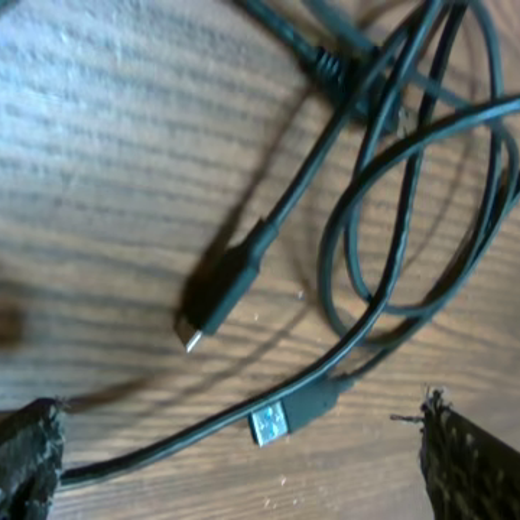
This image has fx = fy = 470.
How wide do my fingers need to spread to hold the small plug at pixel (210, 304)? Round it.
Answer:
About 1 cm
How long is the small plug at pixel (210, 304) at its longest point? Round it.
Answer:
About 4 cm
